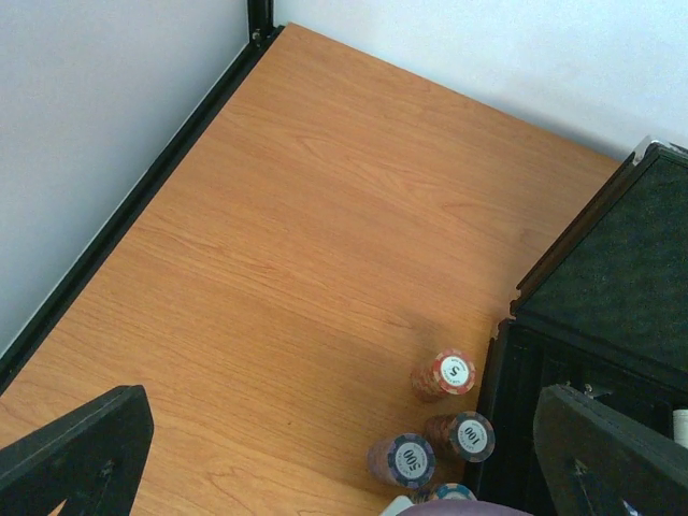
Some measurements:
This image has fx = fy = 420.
Of the two, the point at 489,219 and the point at 412,335, the farther is the point at 489,219.
The straight-line distance between the point at 492,168 and the point at 332,405 is 0.382 metres.
The camera depth at the point at 332,405 is 0.407 metres.
Depth comparison of the point at 492,168 and the point at 664,376: the farther is the point at 492,168.
Looking through the camera, the point at 405,491 is about 0.384 metres away.
The image puts the point at 237,81 at a depth of 0.595 metres.
Going straight from the point at 664,376 to the point at 412,335 covers 0.275 metres.
